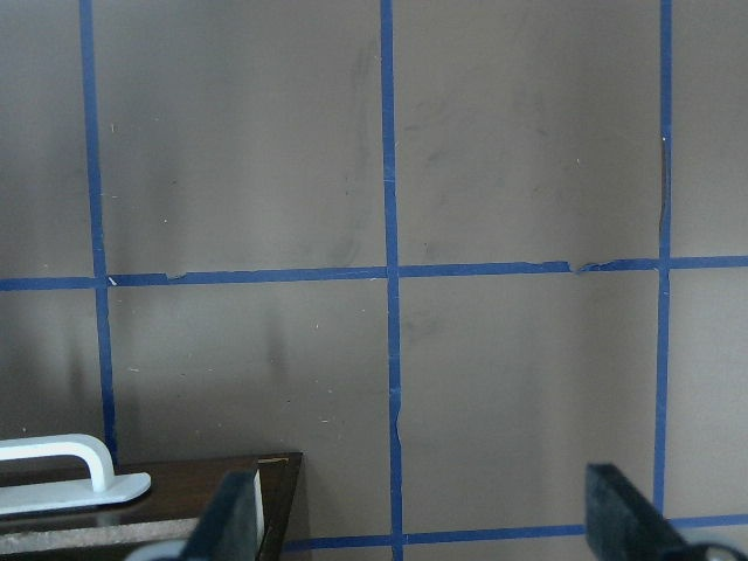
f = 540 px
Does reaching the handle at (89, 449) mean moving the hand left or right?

left

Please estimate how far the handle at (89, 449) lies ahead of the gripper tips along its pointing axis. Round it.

7 in

